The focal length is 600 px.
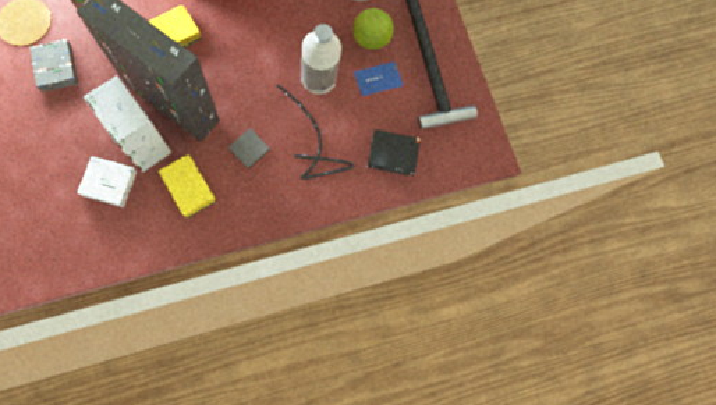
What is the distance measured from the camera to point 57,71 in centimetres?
107.7

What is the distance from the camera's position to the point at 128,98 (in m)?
0.928

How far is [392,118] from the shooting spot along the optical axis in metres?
1.154

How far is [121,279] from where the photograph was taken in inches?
40.95

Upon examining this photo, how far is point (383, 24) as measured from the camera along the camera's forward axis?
1.118m

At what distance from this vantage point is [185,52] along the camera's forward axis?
85.2 centimetres

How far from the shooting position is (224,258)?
171.6 cm

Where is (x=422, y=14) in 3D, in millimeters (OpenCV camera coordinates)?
(129, -377, 1187)

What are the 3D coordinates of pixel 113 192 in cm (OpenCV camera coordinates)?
(-43.5, -1.7, 104.1)

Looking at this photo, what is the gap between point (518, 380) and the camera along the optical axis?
5.681 ft

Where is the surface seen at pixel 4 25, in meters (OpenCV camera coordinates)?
(-0.692, -0.345, 1.110)

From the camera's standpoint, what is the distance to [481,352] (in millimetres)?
1737
